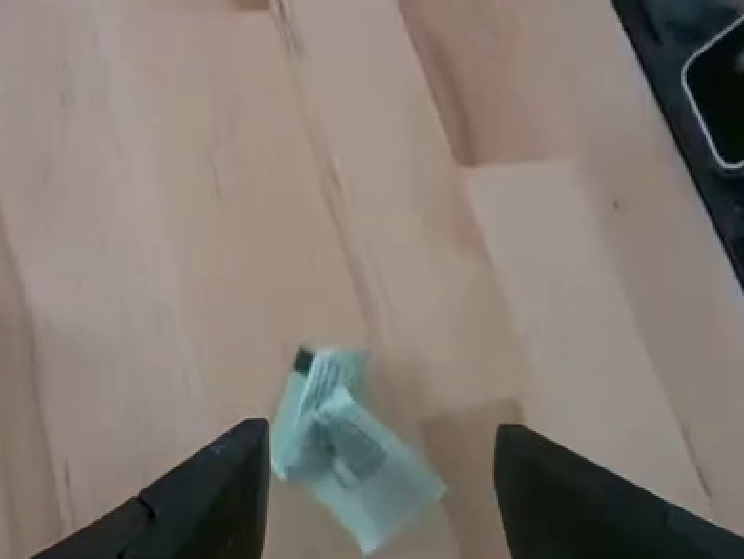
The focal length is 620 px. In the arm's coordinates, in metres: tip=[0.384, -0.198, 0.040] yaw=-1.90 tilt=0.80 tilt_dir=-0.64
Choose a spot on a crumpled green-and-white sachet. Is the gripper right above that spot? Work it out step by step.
Crumpled green-and-white sachet: at (346, 453)
Going straight down, the gripper lands at: (327, 493)
Gap right in the picture ≈ 0.004 m
Gap up in the picture ≈ 0.010 m
Picture right, in the arm's axes = (cos(yaw), sin(yaw)) = (cos(-1.90), sin(-1.90)) = (-0.323, -0.946)
Picture up, in the arm's axes = (-sin(yaw), cos(yaw)) = (0.946, -0.323)
Move = gap right × picture right + gap up × picture up = 0.004 × (-0.323, -0.946) + 0.010 × (0.946, -0.323) = (0.008, -0.007) m
Target = tip + move = (0.384, -0.198) + (0.008, -0.007) = (0.392, -0.205) m
Length of the move = √(0.008² + (-0.007)²) = 0.011 m
Lined up (within 0.02 m)? 0.011 < 0.02, so yes
